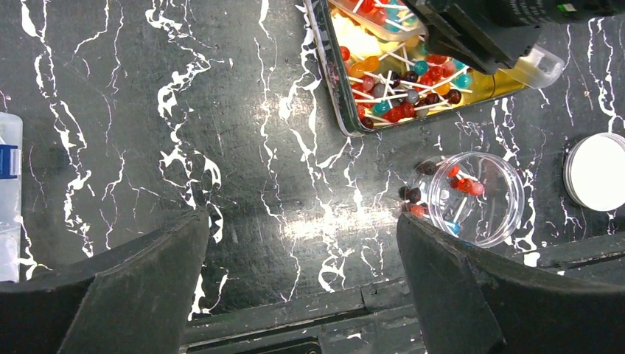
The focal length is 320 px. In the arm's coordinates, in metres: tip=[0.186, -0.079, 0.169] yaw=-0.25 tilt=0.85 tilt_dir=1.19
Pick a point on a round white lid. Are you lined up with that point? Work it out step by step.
Round white lid: pixel (598, 160)
Spot straight below the gripper: (278, 192)
Offset right in the picture ≈ 0.351 m
Offset up in the picture ≈ 0.034 m
Picture right, in the arm's axes = (cos(yaw), sin(yaw)) = (cos(-0.25), sin(-0.25)) = (0.969, -0.247)
Picture up, in the arm's axes = (-sin(yaw), cos(yaw)) = (0.247, 0.969)
Move = offset right × picture right + offset up × picture up = 0.351 × (0.969, -0.247) + 0.034 × (0.247, 0.969) = (0.349, -0.054) m
Target = tip + move = (0.186, -0.079) + (0.349, -0.054) = (0.535, -0.133) m
Length of the move = √(0.349² + (-0.054)²) = 0.353 m
Lined up (within 0.02 m)? 0.353 ≥ 0.02, so no
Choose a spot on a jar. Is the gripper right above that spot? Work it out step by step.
Jar: pixel (467, 186)
Spot straight below the gripper: (278, 192)
Offset right in the picture ≈ 0.185 m
Offset up in the picture ≈ 0.006 m
Picture right, in the arm's axes = (cos(yaw), sin(yaw)) = (cos(-0.25), sin(-0.25)) = (0.969, -0.247)
Picture up, in the arm's axes = (-sin(yaw), cos(yaw)) = (0.247, 0.969)
Move = offset right × picture right + offset up × picture up = 0.185 × (0.969, -0.247) + 0.006 × (0.247, 0.969) = (0.181, -0.040) m
Target = tip + move = (0.186, -0.079) + (0.181, -0.040) = (0.367, -0.119) m
Length of the move = √(0.181² + (-0.040)²) = 0.185 m
Lined up (within 0.02 m)? 0.185 ≥ 0.02, so no
